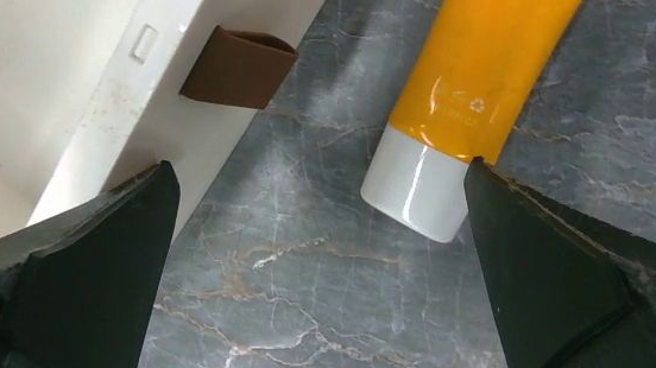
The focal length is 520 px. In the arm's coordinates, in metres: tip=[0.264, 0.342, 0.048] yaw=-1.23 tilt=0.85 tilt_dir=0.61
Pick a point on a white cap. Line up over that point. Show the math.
White cap: pixel (414, 182)
Spot straight below the gripper: (350, 155)
Error right in the picture ≈ 0.025 m
Error up in the picture ≈ -0.005 m
Picture right, in the arm's axes = (cos(yaw), sin(yaw)) = (cos(-1.23), sin(-1.23)) = (0.334, -0.942)
Picture up, in the arm's axes = (-sin(yaw), cos(yaw)) = (0.942, 0.334)
Move = error right · picture right + error up · picture up = 0.025 · (0.334, -0.942) + (-0.005) · (0.942, 0.334) = (0.004, -0.025) m
New position = tip + move = (0.264, 0.342) + (0.004, -0.025) = (0.268, 0.317) m
Distance to move = √(0.004² + (-0.025)²) = 0.025 m
Lined up before the move (within 0.02 m)? 0.025 ≥ 0.02, so no
